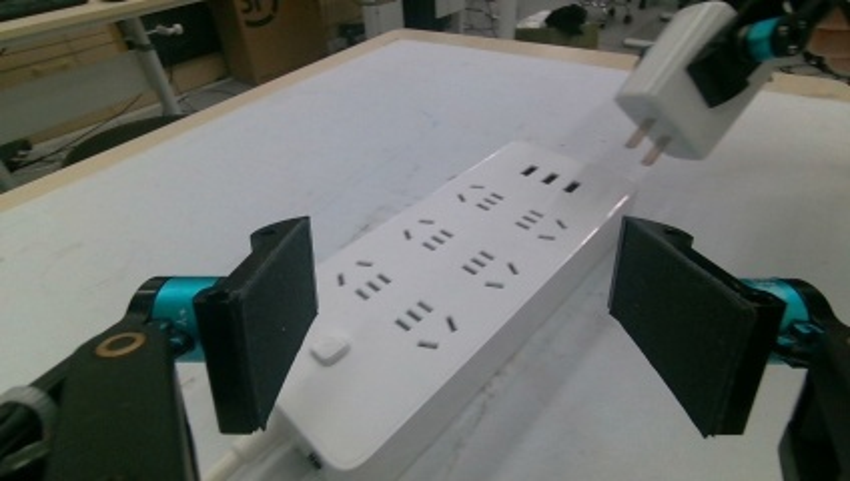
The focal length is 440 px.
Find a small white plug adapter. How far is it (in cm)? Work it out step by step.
Location: (660, 97)
Edges: (647, 53), (732, 121)
Size in pixels = √((732 − 647)² + (121 − 53)²) = 109 px
True size ≈ 4.7 cm
Distance from the camera = focal length × true size ÷ size in pixels = 440 × 4.7 ÷ 109 = 19.0 cm
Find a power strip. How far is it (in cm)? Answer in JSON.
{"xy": [442, 289], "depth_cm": 18.9}
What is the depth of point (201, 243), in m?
0.272
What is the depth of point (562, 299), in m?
0.214
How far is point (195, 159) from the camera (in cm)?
36.0
